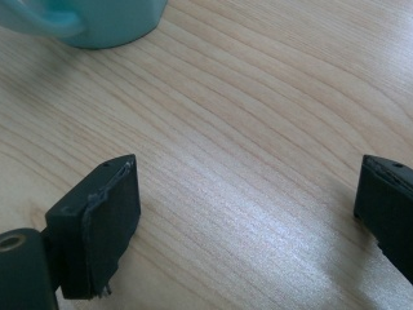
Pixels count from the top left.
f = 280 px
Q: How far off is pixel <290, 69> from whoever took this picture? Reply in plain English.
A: From where the picture was taken, pixel <290, 69> is about 13.5 centimetres away.
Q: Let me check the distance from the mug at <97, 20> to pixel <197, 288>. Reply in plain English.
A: The Euclidean distance from the mug at <97, 20> to pixel <197, 288> measures 12.7 centimetres.
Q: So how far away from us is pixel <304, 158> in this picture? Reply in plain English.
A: In this image, the depth of pixel <304, 158> is roughly 11.2 centimetres.
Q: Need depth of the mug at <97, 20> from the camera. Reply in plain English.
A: The mug at <97, 20> lies at roughly 13.7 centimetres from the camera.
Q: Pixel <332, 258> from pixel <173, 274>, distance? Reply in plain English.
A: A straight line from pixel <332, 258> to pixel <173, 274> would be 5.4 centimetres long.
